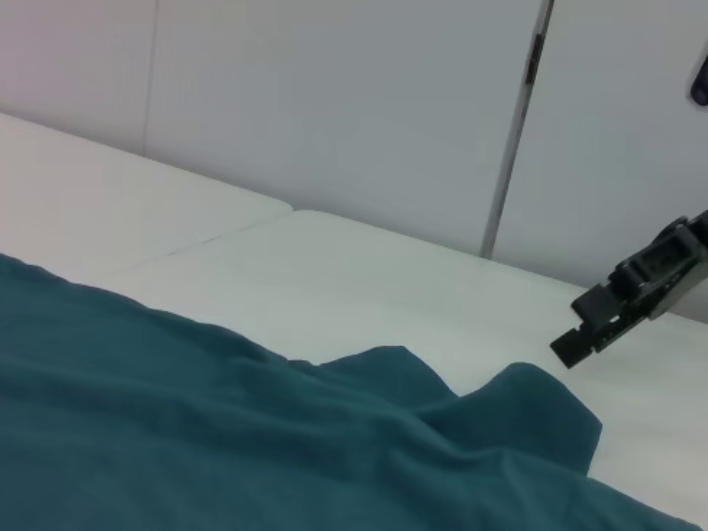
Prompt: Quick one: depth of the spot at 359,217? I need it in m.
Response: Maybe 0.850 m.

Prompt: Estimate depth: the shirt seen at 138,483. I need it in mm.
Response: Maybe 373 mm.

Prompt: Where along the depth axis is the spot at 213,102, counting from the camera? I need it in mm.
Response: The spot at 213,102 sits about 882 mm away.

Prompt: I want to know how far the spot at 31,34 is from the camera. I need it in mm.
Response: 952 mm from the camera.

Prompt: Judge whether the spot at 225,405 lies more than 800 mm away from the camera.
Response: no

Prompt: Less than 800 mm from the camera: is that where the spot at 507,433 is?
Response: yes

